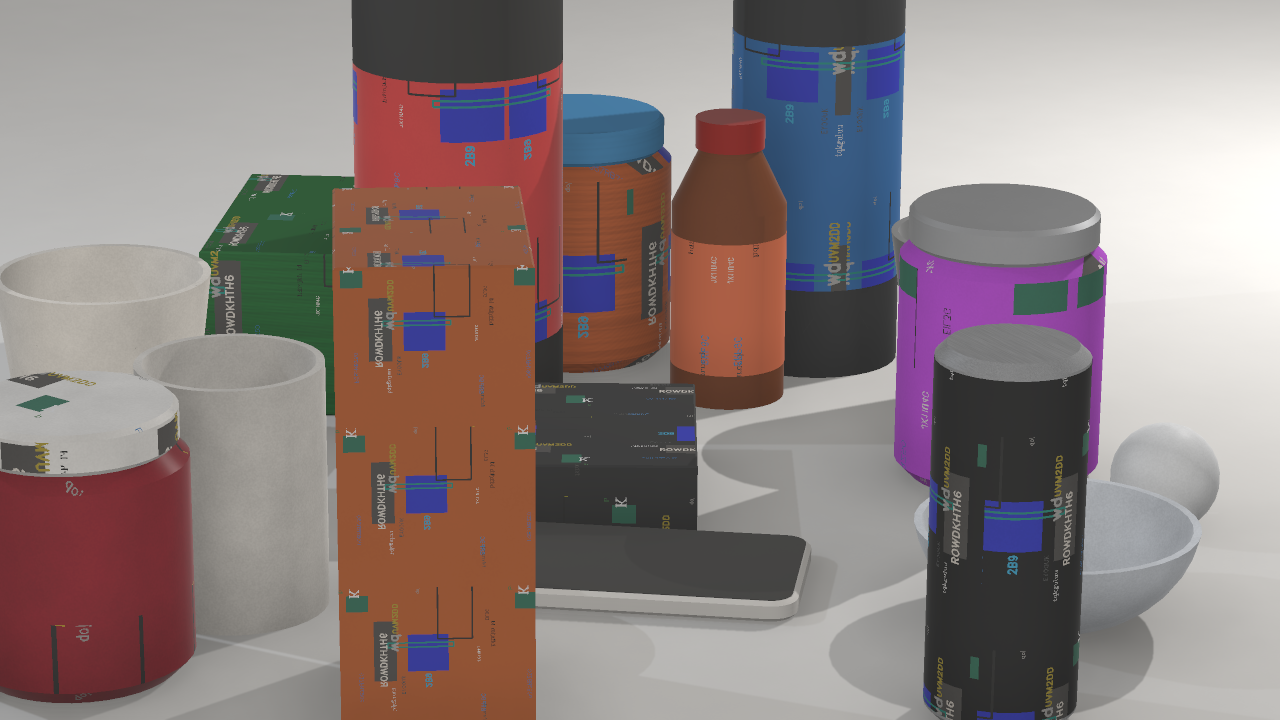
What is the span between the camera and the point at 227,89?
2.148 m

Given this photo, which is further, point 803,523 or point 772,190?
point 772,190

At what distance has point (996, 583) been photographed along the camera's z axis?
1.238 metres

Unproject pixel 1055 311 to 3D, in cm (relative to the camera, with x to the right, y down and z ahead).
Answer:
(16.5, -1.9, 146.0)

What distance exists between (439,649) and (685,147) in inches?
33.14

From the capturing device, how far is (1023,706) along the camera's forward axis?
4.105 feet

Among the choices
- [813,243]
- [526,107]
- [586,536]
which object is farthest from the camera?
[813,243]

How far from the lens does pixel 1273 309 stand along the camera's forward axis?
1.741m

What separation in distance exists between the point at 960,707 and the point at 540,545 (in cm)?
21.8

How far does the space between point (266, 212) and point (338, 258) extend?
1.457ft

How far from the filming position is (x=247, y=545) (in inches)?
52.45

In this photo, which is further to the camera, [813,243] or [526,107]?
[813,243]

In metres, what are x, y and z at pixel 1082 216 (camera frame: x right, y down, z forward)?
(0.177, -0.057, 1.473)

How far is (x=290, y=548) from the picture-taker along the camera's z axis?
4.400ft

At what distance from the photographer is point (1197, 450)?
1434mm

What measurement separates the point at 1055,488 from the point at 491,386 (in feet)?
0.637

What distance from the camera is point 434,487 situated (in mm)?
1199
